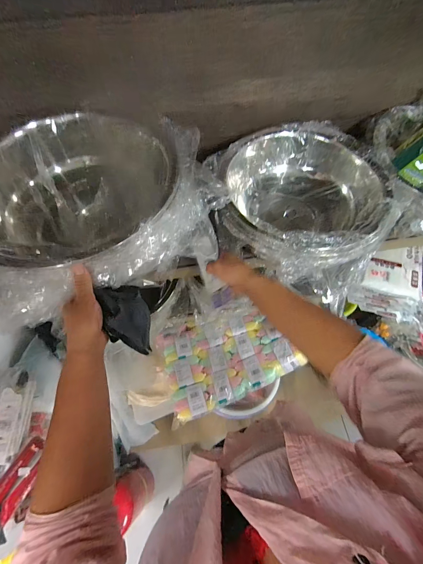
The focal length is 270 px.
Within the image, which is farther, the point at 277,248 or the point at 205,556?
the point at 277,248

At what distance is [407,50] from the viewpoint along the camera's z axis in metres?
0.58

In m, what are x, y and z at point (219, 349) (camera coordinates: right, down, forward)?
(0.028, 0.243, 0.958)

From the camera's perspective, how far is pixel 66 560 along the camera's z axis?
253 millimetres

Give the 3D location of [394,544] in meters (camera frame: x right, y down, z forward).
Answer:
(0.110, 0.157, 0.160)

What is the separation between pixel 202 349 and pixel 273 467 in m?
0.71

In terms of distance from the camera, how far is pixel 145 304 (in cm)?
45.5

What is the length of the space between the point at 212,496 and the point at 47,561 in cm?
17.5

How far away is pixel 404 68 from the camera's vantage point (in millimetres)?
600

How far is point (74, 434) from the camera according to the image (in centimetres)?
32.5

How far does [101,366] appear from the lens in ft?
1.21

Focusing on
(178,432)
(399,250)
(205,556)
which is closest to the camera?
(205,556)

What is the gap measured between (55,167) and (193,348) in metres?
0.67

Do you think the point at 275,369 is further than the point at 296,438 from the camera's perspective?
Yes

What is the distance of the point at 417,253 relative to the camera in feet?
2.68

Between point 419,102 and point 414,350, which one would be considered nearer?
point 419,102

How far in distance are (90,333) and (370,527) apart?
1.103ft

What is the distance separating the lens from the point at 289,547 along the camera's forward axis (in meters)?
0.19

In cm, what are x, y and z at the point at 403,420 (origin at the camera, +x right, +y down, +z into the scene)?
(17.3, 12.5, 24.0)

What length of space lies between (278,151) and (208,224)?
31.6 centimetres

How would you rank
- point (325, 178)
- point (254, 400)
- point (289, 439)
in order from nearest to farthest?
point (289, 439) → point (325, 178) → point (254, 400)

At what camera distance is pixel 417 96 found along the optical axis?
0.64 m

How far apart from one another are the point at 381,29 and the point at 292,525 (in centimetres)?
82.1
